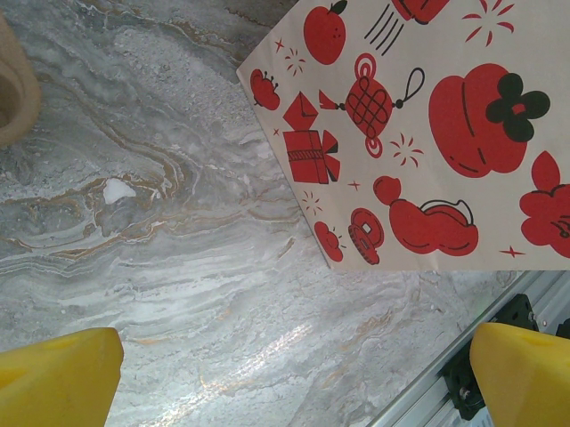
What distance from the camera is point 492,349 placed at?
8.5 centimetres

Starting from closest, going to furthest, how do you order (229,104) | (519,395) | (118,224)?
(519,395) → (118,224) → (229,104)

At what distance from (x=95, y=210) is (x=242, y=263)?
120 mm

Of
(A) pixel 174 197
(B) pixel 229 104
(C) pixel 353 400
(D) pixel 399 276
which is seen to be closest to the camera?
(A) pixel 174 197

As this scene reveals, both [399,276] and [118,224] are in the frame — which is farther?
[399,276]

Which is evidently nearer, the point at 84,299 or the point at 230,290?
the point at 84,299

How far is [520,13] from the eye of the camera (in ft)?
0.477

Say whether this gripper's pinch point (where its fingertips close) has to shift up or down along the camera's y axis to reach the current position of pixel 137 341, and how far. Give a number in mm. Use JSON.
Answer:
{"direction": "down", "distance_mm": 57}

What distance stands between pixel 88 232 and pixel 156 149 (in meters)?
0.080

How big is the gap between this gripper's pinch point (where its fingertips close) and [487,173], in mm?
149

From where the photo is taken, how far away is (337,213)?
11.65 inches

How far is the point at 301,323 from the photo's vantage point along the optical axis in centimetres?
32.1

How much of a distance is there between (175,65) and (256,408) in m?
0.295

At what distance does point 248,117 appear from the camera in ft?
1.049

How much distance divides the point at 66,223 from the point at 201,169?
0.106 metres

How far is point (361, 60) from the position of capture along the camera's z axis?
0.213 metres

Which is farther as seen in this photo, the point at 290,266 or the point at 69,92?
the point at 290,266

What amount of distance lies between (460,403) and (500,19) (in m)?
0.407

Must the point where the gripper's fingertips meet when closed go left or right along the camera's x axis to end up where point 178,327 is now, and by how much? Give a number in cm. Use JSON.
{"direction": "left", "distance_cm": 8.6}

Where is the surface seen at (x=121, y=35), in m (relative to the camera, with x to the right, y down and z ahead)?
(-0.132, -0.141, 0.272)

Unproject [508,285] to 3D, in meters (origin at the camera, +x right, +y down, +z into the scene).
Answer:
(0.312, 0.101, 0.493)

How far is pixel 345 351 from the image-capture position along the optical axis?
341 mm

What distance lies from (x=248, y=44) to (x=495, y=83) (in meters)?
0.236

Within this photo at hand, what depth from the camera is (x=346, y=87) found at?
23.0 centimetres

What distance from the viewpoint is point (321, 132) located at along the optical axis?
267mm

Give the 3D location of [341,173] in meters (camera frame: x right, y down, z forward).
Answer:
(0.040, -0.031, 0.271)

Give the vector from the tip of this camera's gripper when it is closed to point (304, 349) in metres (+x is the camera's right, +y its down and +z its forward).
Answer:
(0.012, 0.089, 0.226)
